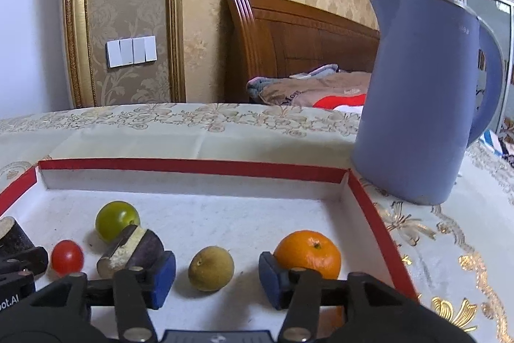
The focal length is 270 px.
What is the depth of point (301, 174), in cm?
23.4
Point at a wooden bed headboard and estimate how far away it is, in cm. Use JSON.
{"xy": [298, 43], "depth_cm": 118.4}
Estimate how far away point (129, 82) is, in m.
0.84
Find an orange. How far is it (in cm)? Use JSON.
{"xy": [309, 253], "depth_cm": 14.7}
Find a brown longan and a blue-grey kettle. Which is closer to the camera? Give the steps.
Brown longan: at (211, 268), depth: about 15.5 cm
Blue-grey kettle: at (422, 105), depth: about 20.8 cm
Depths: 15.5 < 20.8
Closer: brown longan
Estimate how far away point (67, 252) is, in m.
0.16
